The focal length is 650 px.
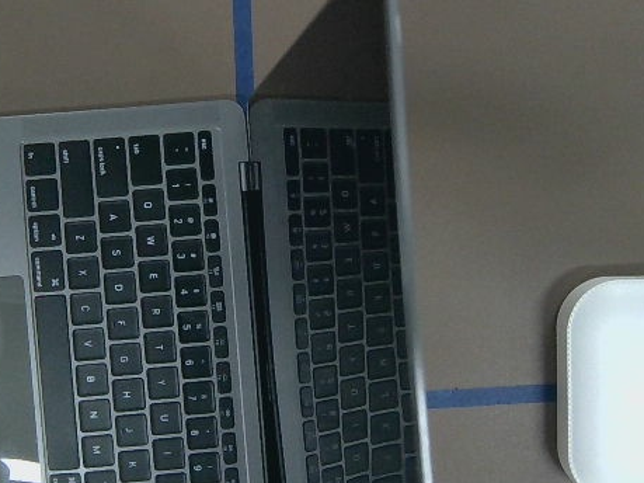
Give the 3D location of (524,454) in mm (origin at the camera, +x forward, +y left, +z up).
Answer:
(364, -110, -115)

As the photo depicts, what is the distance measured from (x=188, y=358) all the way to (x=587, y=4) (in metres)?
0.288

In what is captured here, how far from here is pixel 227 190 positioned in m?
0.345

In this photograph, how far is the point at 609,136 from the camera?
35.8 centimetres

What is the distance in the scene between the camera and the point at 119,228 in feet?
1.127

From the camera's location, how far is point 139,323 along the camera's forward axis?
34.7cm

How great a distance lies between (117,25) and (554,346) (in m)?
0.295

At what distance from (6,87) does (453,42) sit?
245 millimetres

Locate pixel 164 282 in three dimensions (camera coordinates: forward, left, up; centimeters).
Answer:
(34.5, 8.4, -2.2)

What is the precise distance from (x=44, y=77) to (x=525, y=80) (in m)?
0.262

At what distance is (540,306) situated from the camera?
36.1cm

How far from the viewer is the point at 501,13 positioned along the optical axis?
0.353 meters

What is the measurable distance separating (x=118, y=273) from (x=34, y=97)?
0.350 feet

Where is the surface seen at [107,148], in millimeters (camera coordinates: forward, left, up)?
(342, 115, 50)

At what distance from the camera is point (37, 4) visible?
344 millimetres

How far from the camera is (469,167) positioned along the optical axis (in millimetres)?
356

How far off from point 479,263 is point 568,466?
0.385ft

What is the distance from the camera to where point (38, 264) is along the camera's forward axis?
1.125 ft
